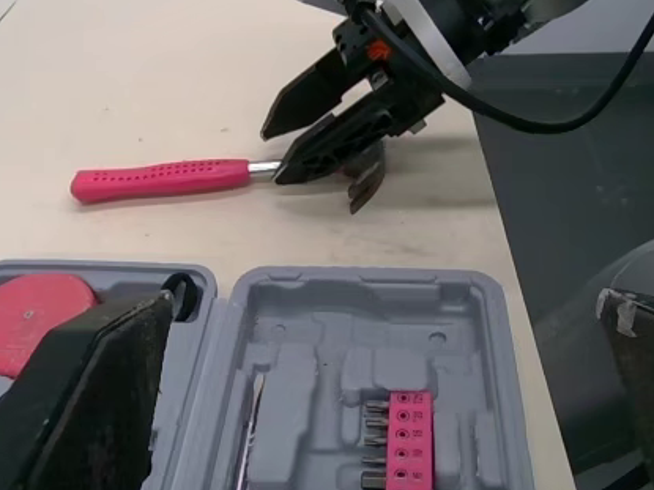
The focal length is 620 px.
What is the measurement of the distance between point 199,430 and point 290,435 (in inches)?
1.32

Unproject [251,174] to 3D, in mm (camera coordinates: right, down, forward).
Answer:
(-43, -41, 360)

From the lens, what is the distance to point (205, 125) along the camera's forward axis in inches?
15.97

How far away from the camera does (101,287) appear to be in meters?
0.289

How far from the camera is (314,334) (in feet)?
0.873

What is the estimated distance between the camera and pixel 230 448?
226 millimetres

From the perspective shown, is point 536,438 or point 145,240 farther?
point 145,240

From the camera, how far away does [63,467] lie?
0.063m

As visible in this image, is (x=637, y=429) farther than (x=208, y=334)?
No

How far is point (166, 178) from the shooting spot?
35.2 centimetres

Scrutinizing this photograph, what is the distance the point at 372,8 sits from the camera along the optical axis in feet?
0.896

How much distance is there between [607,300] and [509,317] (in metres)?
0.162

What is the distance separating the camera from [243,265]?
1.030 feet

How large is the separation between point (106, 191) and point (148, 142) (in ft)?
0.194

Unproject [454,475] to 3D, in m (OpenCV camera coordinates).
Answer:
(0.045, 0.080, 0.216)

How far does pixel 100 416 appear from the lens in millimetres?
71

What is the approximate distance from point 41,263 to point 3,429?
0.254m

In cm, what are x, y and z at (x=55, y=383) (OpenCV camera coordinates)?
(-2.9, 1.5, 6.8)

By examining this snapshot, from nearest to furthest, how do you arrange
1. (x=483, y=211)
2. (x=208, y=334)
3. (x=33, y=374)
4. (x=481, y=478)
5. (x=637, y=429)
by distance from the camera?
(x=33, y=374) → (x=637, y=429) → (x=481, y=478) → (x=208, y=334) → (x=483, y=211)

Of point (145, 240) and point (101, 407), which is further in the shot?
point (145, 240)

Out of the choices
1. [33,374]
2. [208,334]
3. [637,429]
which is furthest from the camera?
[208,334]

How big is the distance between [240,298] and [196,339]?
0.026m

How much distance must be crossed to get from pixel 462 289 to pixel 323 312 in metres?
0.062
